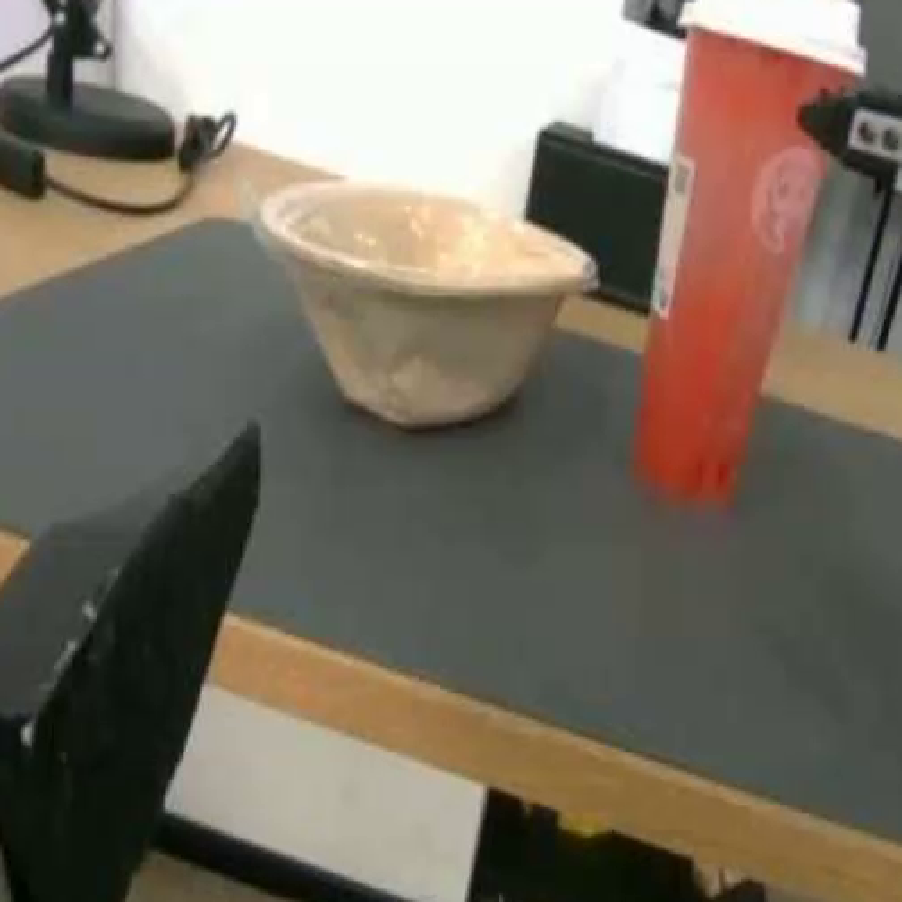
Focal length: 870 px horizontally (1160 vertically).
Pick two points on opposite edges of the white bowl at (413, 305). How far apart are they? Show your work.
True size ≈ 13.2 cm
Edge pixels: (277, 255), (537, 352)
Size in the image = √((537 - 277)² + (352 - 255)²) = 278 px
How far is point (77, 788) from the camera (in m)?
0.083
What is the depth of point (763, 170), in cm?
38.0
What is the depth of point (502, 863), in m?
1.281
